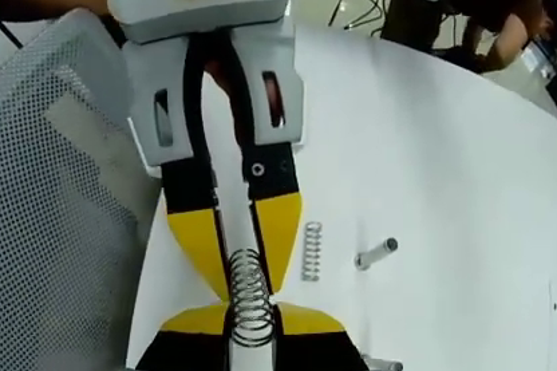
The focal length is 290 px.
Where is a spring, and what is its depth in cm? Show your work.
Position in the image: (251, 304)
Endpoints: (230, 298), (268, 297)
Size in the image = √((268 - 230)² + (298 - 297)²) = 38 px
Real size ≈ 1.7 cm
Distance from the camera = focal length × real size / size in the image = 290 × 1.7 / 38 = 13.0 cm
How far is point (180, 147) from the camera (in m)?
0.12
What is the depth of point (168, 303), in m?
0.22
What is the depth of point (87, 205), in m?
0.23
